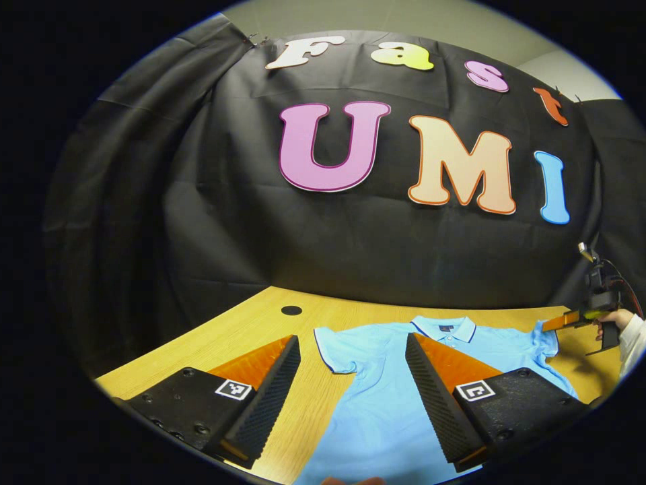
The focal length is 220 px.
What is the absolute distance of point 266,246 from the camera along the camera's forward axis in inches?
24.39

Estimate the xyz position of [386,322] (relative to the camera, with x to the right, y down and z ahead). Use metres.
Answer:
(0.146, 0.216, 0.463)

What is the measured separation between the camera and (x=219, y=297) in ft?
2.156

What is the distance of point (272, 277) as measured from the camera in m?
0.641

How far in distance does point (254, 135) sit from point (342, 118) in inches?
10.78

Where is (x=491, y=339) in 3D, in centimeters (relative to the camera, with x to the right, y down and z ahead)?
(36.1, 24.5, 31.9)

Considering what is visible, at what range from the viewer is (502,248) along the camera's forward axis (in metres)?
0.454

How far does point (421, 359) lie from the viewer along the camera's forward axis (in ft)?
0.320

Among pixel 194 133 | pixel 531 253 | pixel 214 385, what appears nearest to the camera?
pixel 214 385

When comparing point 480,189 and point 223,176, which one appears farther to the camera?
point 223,176

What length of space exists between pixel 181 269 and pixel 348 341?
644mm

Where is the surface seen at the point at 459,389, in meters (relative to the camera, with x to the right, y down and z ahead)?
(0.052, 0.068, 0.054)

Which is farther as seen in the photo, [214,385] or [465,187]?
[465,187]

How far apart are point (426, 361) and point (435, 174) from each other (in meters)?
0.532

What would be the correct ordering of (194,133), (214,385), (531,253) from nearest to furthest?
1. (214,385)
2. (531,253)
3. (194,133)

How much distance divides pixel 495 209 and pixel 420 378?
1.905 ft

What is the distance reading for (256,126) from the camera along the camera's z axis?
0.574m

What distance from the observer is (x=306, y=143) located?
21.53 inches

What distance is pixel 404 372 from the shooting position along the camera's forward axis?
0.264 m

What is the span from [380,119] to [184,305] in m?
0.974

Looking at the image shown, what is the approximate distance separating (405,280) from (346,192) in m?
0.308

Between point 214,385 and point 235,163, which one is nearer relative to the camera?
point 214,385

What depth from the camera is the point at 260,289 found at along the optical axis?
654 mm
